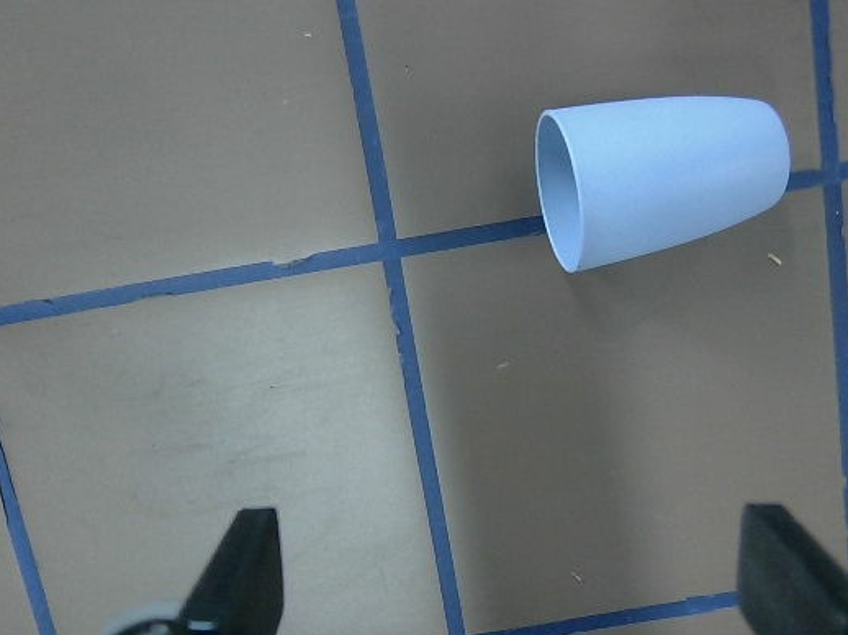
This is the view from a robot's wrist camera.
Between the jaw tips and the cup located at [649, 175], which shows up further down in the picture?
the jaw tips
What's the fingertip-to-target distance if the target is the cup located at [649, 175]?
about 8.7 inches
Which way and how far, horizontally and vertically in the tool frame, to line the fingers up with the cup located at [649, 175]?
right 2.7 inches; up 2.8 inches
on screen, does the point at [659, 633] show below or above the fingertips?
below
